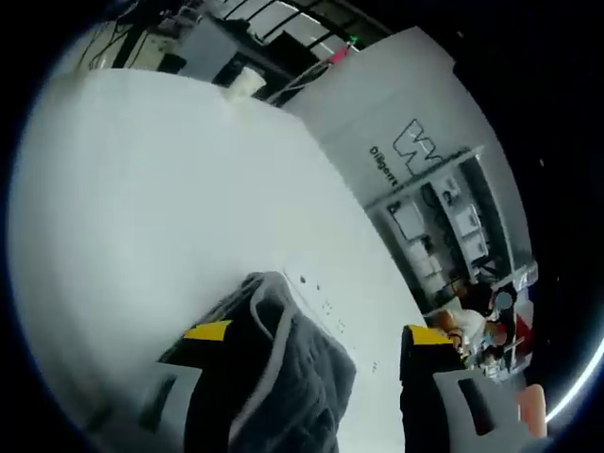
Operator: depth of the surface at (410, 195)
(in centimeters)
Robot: 218.7
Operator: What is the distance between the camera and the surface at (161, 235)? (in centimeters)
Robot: 14.6
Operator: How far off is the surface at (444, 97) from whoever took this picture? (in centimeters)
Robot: 158.5
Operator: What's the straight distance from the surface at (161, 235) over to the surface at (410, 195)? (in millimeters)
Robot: 2477
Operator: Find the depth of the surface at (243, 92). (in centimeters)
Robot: 35.6
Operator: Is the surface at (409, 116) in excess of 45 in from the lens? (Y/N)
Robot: Y
